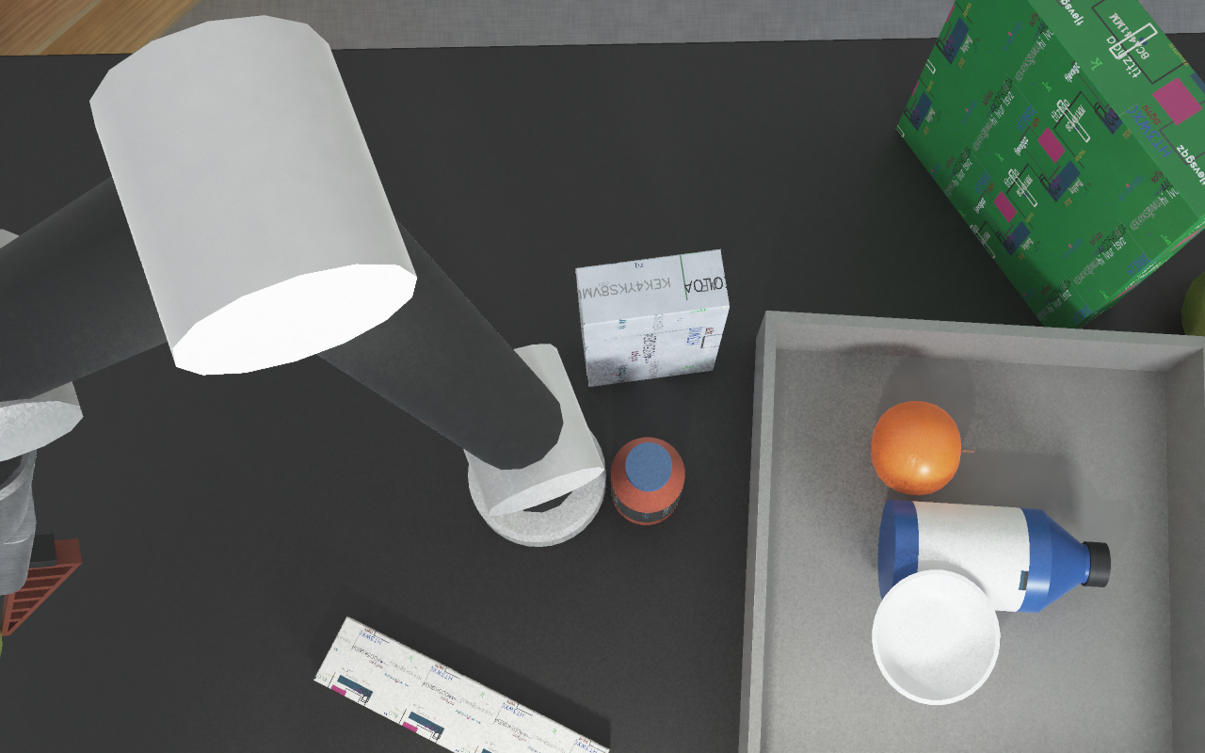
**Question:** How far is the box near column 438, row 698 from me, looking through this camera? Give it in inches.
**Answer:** 39.4 in

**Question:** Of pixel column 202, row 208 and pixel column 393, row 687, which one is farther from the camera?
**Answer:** pixel column 393, row 687

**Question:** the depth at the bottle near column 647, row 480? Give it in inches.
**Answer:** 37.8 in

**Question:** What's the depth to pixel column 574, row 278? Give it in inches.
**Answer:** 43.3 in

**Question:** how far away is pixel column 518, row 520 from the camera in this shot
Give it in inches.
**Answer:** 40.4 in

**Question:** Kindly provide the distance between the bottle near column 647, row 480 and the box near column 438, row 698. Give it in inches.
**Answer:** 8.1 in

